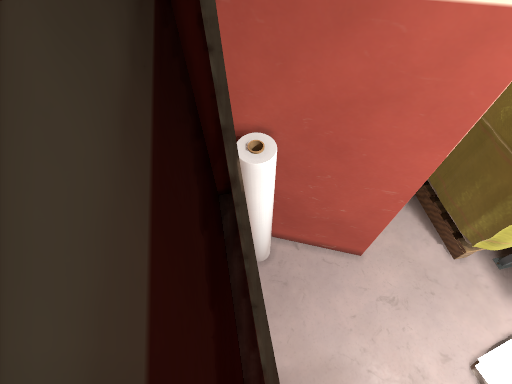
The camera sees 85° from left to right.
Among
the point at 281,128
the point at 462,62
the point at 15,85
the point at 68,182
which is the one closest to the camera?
the point at 15,85

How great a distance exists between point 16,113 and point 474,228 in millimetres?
1948

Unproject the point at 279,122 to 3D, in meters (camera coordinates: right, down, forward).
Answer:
(0.085, -0.253, 1.007)

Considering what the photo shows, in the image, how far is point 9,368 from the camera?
11.1cm

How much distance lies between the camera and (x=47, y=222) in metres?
0.148

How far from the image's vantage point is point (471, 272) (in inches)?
67.63

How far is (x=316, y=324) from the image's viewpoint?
157.5cm

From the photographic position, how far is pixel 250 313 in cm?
161.2

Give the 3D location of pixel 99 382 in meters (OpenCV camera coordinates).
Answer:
(-0.096, 0.117, 0.170)

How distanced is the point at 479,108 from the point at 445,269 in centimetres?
131.0

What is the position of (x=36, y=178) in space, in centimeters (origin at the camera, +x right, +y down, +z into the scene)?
(-11.5, -0.7, 14.5)

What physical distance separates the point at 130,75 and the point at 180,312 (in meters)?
0.322

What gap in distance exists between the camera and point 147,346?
0.833ft

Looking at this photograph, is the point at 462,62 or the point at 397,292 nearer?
the point at 462,62

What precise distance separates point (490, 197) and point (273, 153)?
4.029 ft

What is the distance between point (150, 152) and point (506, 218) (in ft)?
5.561

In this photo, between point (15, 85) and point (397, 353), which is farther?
point (397, 353)

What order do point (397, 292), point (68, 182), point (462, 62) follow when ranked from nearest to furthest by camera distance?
point (68, 182)
point (462, 62)
point (397, 292)

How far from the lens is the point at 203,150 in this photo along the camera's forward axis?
4.347ft

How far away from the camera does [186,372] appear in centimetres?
37.0

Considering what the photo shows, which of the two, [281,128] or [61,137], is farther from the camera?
[281,128]

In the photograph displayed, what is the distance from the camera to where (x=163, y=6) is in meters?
0.759

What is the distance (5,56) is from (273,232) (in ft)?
5.627
